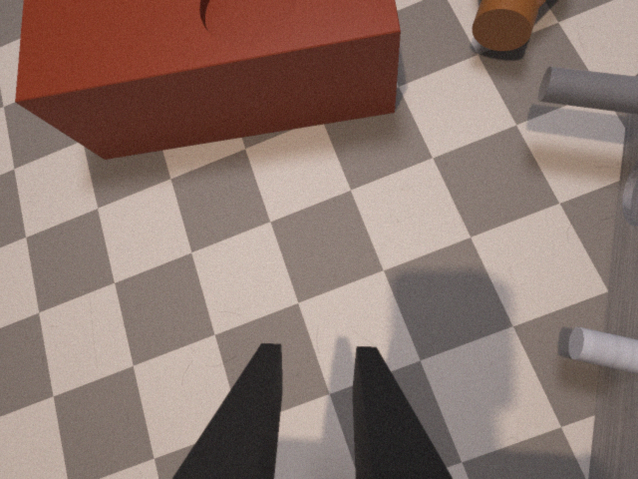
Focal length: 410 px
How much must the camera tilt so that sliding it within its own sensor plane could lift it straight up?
75°

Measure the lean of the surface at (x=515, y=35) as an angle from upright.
0°

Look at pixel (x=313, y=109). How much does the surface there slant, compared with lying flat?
90°

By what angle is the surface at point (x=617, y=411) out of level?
90°

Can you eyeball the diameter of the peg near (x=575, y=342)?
1.4 centimetres

